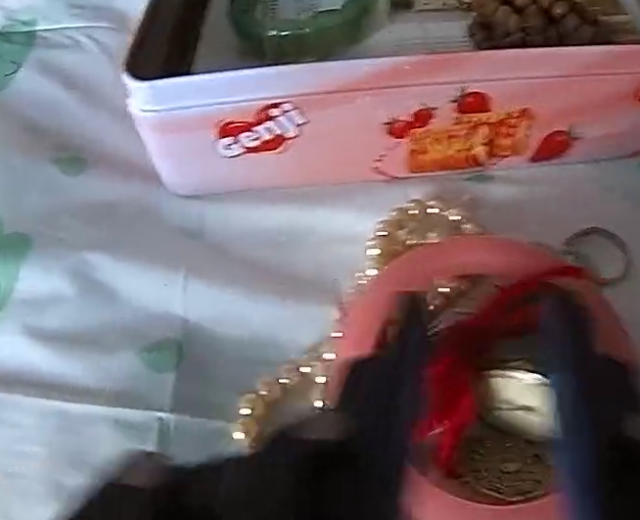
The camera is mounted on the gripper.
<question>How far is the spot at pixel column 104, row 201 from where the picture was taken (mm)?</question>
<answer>Close to 189 mm.</answer>
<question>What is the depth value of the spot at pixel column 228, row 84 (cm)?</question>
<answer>Around 15.7 cm.</answer>
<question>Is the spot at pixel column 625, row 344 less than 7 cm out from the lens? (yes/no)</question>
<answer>no</answer>
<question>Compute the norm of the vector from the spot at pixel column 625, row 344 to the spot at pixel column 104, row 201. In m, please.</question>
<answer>0.162 m or so.</answer>
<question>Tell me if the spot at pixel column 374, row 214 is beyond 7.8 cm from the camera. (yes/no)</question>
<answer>yes</answer>
